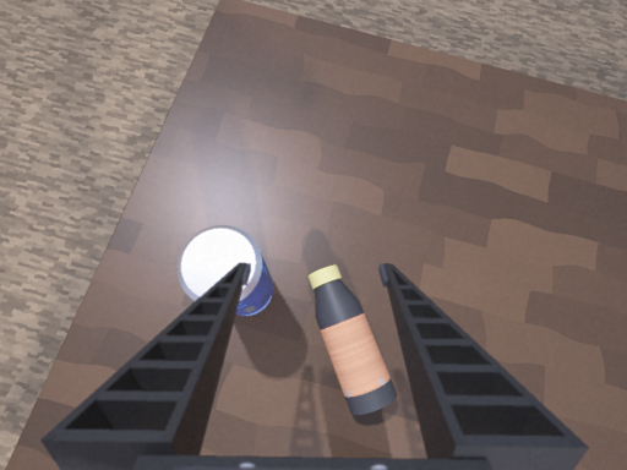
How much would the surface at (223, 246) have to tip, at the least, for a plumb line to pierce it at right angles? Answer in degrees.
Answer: Roughly 0°
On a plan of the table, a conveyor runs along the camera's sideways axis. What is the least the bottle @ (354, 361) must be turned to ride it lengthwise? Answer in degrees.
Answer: Roughly 69°
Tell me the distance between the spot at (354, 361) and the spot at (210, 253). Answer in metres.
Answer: Roughly 0.156 m
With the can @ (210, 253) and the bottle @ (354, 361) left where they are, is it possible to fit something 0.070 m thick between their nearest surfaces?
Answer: Nope
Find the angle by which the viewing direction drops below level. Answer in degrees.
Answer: Roughly 74°
